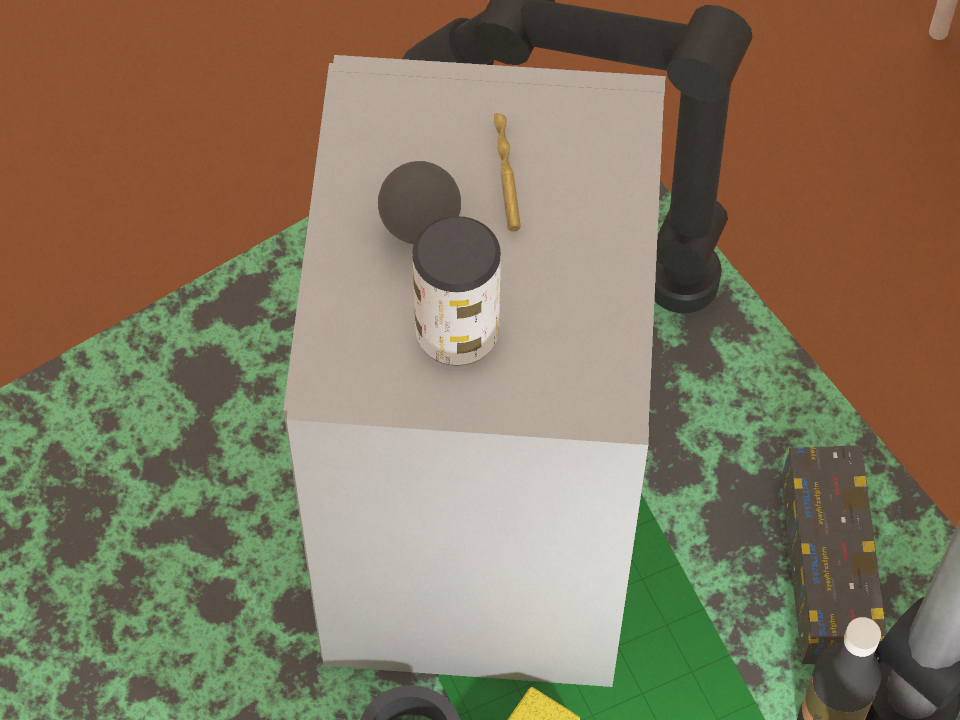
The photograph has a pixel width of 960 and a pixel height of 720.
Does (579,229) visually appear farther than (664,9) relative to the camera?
No

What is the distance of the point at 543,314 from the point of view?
1.85 meters

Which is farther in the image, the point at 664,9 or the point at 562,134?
the point at 664,9

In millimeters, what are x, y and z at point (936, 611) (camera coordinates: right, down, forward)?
(393, 217, 2003)

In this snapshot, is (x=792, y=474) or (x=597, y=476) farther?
(x=792, y=474)

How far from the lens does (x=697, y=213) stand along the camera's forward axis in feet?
7.57

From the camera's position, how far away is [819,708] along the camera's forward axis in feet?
7.01

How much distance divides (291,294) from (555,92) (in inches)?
23.34

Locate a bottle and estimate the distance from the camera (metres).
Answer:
[845, 676], 2.074 metres

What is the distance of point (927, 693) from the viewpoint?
6.890ft

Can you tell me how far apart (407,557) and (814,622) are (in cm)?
43.3

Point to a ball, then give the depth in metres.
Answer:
(417, 198), 1.824 metres

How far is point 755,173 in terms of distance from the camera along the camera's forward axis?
3331 millimetres

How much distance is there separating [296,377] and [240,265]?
2.218ft

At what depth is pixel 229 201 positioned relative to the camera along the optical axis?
3305mm

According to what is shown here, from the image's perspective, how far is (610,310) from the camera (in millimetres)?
1849

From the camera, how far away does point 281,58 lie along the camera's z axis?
11.239ft

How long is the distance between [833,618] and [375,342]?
61.7cm

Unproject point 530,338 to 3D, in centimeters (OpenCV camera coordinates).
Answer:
(4.0, -1.7, 183.7)
